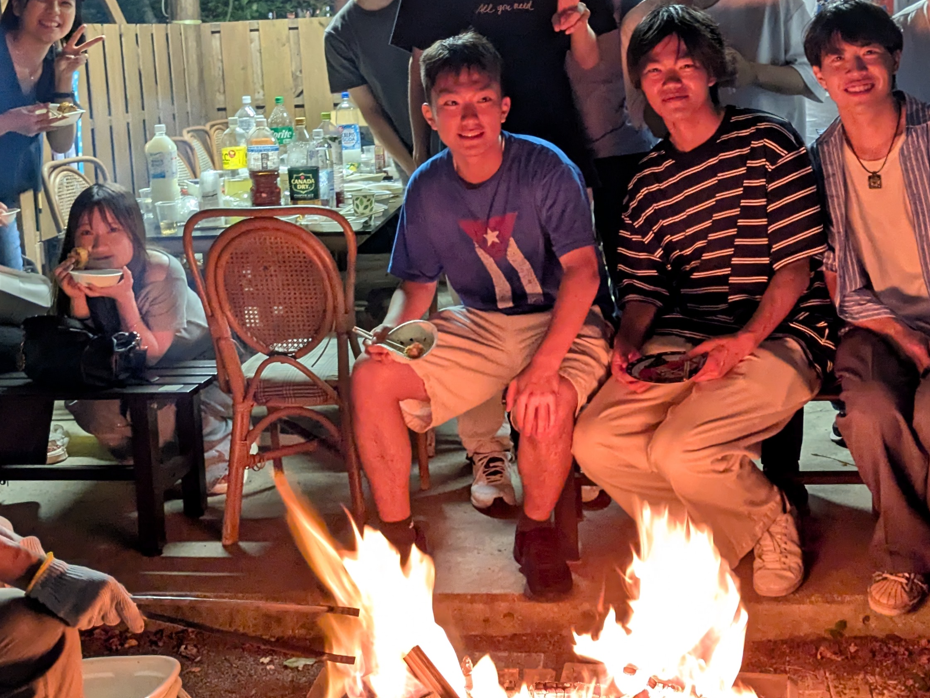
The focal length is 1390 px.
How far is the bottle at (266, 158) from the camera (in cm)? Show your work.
Opposite edges: (261, 120), (266, 207)
Physical span ≈ 28.7 cm
Apparent span = √((266 - 261)² + (207 - 120)²) = 87 px
Depth = focal length × physical span / apparent span = 1390 × 28.7 / 87 = 458.5 cm
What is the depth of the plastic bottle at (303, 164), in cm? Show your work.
Opposite edges: (298, 126), (294, 203)
Physical span ≈ 25.0 cm
Apparent span = √((298 - 294)² + (203 - 126)²) = 77 px
Depth = focal length × physical span / apparent span = 1390 × 25.0 / 77 = 451.3 cm
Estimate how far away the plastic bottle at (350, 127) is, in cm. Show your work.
Opposite edges: (342, 92), (358, 170)
Physical span ≈ 30.5 cm
Apparent span = √((358 - 342)² + (170 - 92)²) = 80 px
Depth = focal length × physical span / apparent span = 1390 × 30.5 / 80 = 529.9 cm
